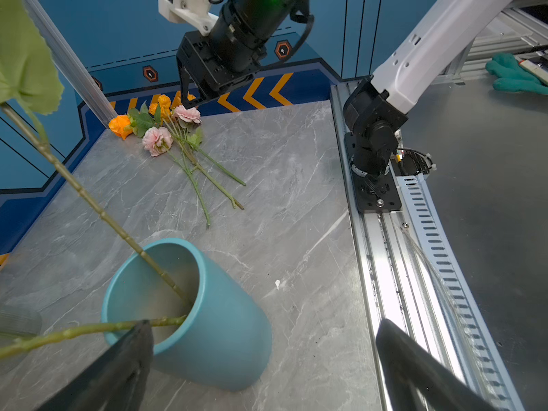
The offset in depth of the spot at (24, 170) relative to the spot at (310, 384) is 253 millimetres.
The real-world distance between the spot at (514, 175) and the spot at (501, 368) is approximately 298 millimetres.
The depth of the spot at (514, 175) is 405 millimetres.
The spot at (362, 345) is at a depth of 300 millimetres.
Between the spot at (266, 111) and the spot at (501, 368), the one that comes first in depth is the spot at (501, 368).
The spot at (501, 85) has a depth from the camera of 523 millimetres.
In the real scene, the spot at (362, 345) and the spot at (24, 170) are separated by 801 millimetres, point to point.
